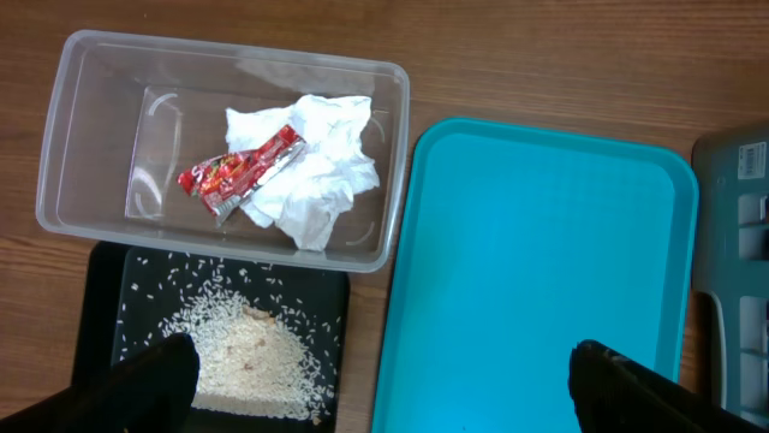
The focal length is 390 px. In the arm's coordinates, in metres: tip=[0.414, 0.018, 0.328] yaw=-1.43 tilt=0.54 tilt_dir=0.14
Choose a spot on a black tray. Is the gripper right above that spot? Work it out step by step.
Black tray: at (115, 270)
Going straight down, the gripper lands at: (385, 274)
Gap right in the picture ≈ -0.296 m
Gap up in the picture ≈ 0.002 m
Picture right, in the arm's axes = (cos(yaw), sin(yaw)) = (cos(-1.43), sin(-1.43)) = (0.140, -0.990)
Picture up, in the arm's axes = (-sin(yaw), cos(yaw)) = (0.990, 0.140)
Move = gap right · picture right + gap up · picture up = -0.296 · (0.140, -0.990) + 0.002 · (0.990, 0.140) = (-0.039, 0.293) m
New position = tip + move = (0.414, 0.018) + (-0.039, 0.293) = (0.375, 0.311) m
Length of the move = √((-0.039)² + 0.293²) = 0.296 m
Lined up (within 0.02 m)? 0.296 ≥ 0.02, so no
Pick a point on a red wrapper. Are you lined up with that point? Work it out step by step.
Red wrapper: at (228, 176)
Going straight down, the gripper lands at: (385, 274)
Gap right in the picture ≈ -0.164 m
Gap up in the picture ≈ 0.102 m
Picture right, in the arm's axes = (cos(yaw), sin(yaw)) = (cos(-1.43), sin(-1.43)) = (0.140, -0.990)
Picture up, in the arm's axes = (-sin(yaw), cos(yaw)) = (0.990, 0.140)
Move = gap right · picture right + gap up · picture up = -0.164 · (0.140, -0.990) + 0.102 · (0.990, 0.140) = (0.078, 0.177) m
New position = tip + move = (0.414, 0.018) + (0.078, 0.177) = (0.492, 0.195) m
Length of the move = √(0.078² + 0.177²) = 0.193 m
Lined up (within 0.02 m)? 0.193 ≥ 0.02, so no
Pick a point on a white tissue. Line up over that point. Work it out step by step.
White tissue: at (303, 199)
Going straight down, the gripper lands at: (385, 274)
Gap right in the picture ≈ -0.087 m
Gap up in the picture ≈ 0.079 m
Picture right, in the arm's axes = (cos(yaw), sin(yaw)) = (cos(-1.43), sin(-1.43)) = (0.140, -0.990)
Picture up, in the arm's axes = (-sin(yaw), cos(yaw)) = (0.990, 0.140)
Move = gap right · picture right + gap up · picture up = -0.087 · (0.140, -0.990) + 0.079 · (0.990, 0.140) = (0.066, 0.097) m
New position = tip + move = (0.414, 0.018) + (0.066, 0.097) = (0.480, 0.115) m
Length of the move = √(0.066² + 0.097²) = 0.117 m
Lined up before moving (within 0.02 m)? 0.117 ≥ 0.02, so no
